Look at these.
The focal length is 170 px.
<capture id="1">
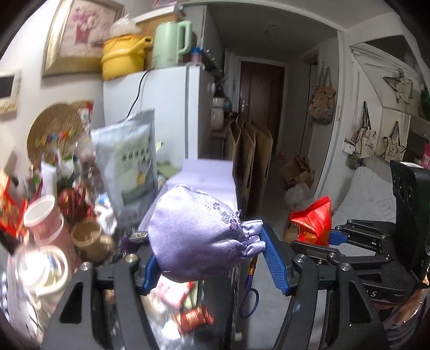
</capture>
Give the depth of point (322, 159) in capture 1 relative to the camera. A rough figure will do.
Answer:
5 ft
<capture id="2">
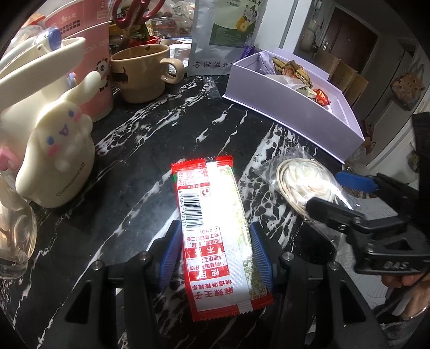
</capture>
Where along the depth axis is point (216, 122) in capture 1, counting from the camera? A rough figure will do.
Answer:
4 ft
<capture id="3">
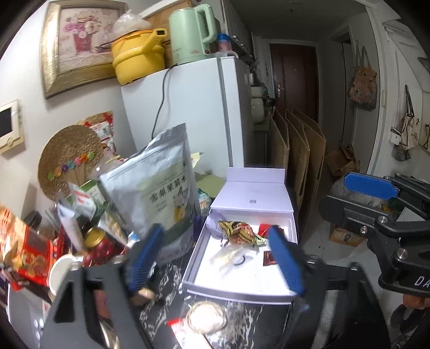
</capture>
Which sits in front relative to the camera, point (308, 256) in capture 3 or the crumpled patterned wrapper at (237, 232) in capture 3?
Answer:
point (308, 256) in capture 3
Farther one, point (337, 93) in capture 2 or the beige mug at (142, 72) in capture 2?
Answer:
point (337, 93) in capture 2
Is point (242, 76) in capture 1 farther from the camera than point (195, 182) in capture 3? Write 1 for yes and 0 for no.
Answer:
1
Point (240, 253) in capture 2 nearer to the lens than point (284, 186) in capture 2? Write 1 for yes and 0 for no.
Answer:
1
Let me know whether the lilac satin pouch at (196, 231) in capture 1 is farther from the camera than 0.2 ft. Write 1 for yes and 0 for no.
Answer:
1
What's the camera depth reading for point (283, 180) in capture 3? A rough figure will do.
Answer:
2 ft
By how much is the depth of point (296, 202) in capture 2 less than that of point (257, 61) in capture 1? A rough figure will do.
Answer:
8 ft
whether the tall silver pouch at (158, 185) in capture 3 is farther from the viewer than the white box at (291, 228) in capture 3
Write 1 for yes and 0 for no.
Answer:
0
